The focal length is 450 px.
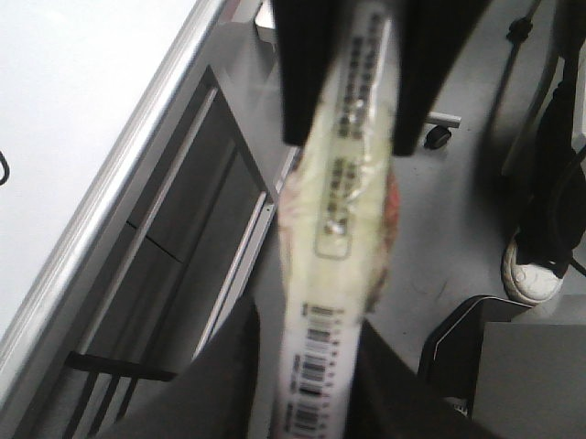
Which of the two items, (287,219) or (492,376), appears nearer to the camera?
(287,219)

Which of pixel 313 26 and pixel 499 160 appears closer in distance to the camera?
pixel 313 26

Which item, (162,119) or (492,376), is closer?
(162,119)

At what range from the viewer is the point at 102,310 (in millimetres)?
405

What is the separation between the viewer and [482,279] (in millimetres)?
1057

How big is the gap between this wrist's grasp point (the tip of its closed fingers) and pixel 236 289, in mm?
601

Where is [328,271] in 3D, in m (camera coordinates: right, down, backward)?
(0.006, 0.012, -0.077)

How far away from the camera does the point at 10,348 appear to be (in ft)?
0.914

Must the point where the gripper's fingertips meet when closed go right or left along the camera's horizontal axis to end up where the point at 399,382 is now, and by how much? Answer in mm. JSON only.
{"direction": "right", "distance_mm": 19}

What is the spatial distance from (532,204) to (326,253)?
3.567 feet

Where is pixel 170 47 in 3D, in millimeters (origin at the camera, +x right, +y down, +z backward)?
(-98, -123, -361)

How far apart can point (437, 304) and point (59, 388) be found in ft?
2.814

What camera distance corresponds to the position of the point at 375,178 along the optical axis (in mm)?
77

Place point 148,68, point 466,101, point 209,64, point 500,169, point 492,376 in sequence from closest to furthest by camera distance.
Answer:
point 148,68, point 209,64, point 492,376, point 500,169, point 466,101

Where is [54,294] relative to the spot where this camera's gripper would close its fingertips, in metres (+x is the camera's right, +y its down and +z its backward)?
(-0.155, 0.028, -0.179)

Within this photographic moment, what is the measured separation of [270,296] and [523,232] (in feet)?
1.982

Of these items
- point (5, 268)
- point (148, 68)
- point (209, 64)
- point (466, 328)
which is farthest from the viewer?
point (466, 328)

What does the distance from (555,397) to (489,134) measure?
79.0 cm

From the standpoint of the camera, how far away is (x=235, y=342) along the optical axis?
0.094 m

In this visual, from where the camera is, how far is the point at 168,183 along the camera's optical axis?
45.5 cm

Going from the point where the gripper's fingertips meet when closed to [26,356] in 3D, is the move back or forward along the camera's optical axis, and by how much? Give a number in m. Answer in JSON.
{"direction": "forward", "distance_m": 0.167}

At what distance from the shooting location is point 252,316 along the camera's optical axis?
109 mm

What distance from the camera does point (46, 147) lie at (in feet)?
0.972

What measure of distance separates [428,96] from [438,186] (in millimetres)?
1150

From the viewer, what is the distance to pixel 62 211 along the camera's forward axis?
0.303 m

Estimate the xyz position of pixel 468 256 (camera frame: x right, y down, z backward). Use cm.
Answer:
(41.7, 13.2, -108.4)
